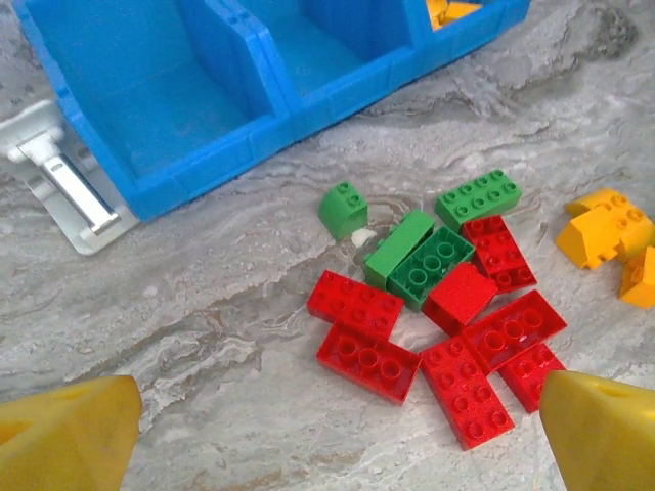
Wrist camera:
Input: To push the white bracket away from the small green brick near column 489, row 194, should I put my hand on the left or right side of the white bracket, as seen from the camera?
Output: Right
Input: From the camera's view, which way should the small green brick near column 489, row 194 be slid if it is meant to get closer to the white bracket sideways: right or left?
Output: Left
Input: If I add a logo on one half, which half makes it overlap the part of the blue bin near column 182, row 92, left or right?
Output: Left
